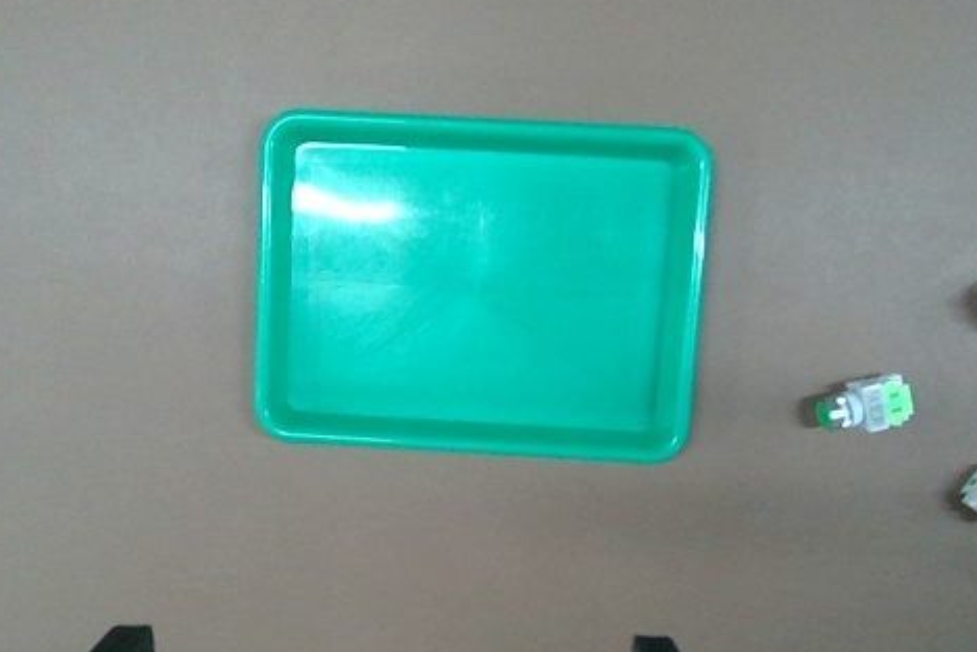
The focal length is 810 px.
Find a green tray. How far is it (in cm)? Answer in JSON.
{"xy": [482, 284], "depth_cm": 63.7}
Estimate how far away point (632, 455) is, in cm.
62.8
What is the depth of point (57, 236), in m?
0.64
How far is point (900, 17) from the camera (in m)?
0.60
